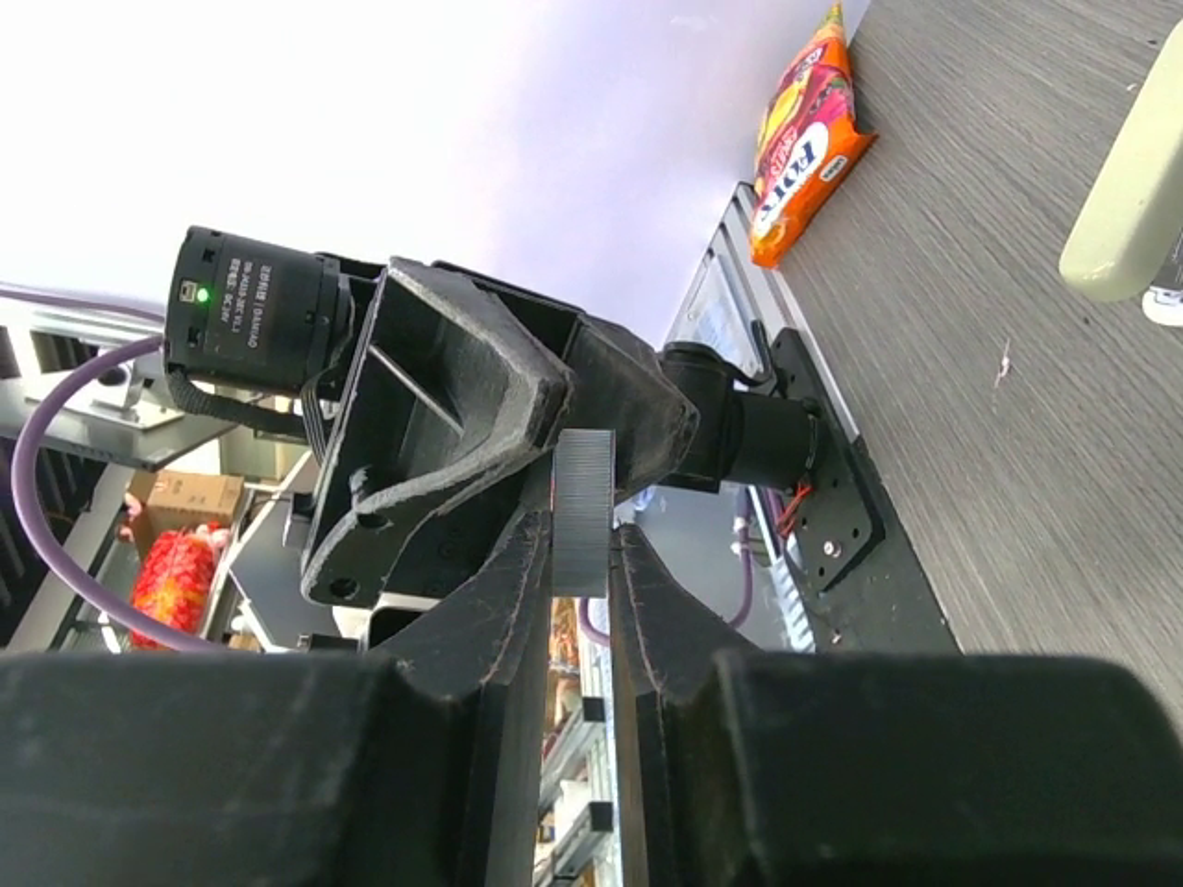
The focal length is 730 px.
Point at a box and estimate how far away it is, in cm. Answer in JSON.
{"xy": [178, 499], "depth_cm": 462.7}
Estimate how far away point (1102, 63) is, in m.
0.322
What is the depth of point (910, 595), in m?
0.386
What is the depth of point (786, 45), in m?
0.597
